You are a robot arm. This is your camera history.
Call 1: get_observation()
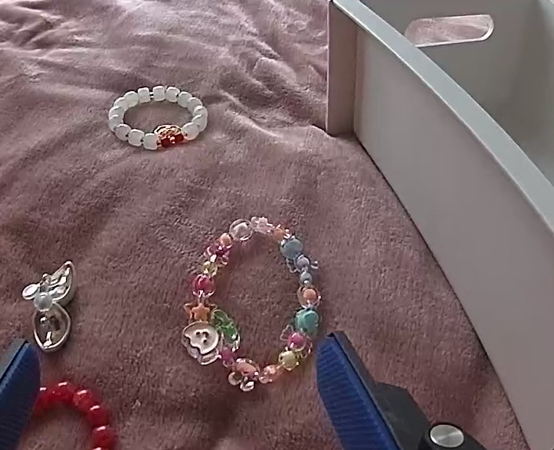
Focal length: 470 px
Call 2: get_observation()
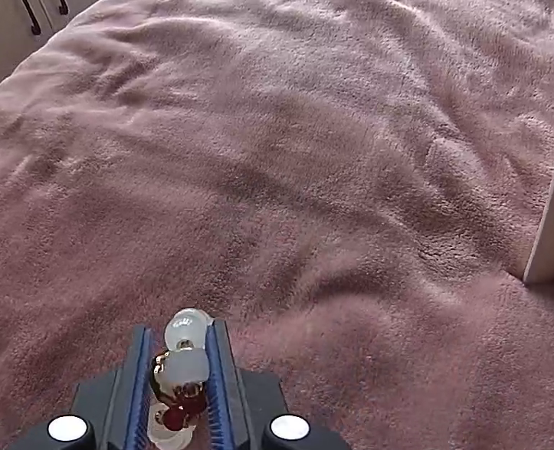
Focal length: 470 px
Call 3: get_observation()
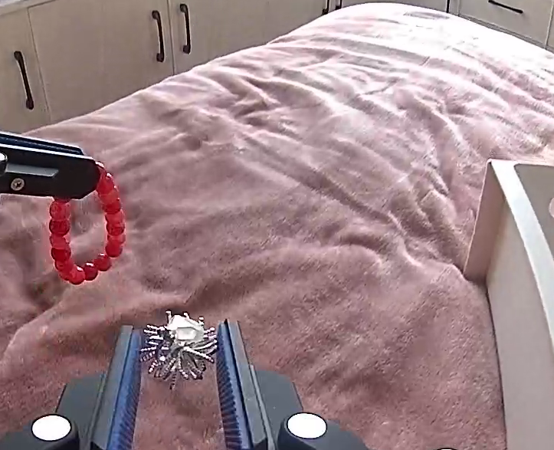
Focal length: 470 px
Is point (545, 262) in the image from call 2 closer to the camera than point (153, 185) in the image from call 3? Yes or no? yes
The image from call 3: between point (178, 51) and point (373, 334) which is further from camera point (178, 51)
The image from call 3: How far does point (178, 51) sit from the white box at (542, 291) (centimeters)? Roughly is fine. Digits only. 109
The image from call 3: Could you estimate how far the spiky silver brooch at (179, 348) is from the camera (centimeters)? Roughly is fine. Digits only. 12
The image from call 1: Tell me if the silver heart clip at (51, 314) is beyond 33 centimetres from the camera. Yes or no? no
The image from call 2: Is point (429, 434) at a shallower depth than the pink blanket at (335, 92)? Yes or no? yes
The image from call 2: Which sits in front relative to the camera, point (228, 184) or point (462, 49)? point (228, 184)
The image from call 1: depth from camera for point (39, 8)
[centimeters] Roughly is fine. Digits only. 40
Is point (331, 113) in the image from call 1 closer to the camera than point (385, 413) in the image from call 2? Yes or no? no
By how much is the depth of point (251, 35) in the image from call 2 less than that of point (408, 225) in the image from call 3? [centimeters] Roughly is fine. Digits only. 6
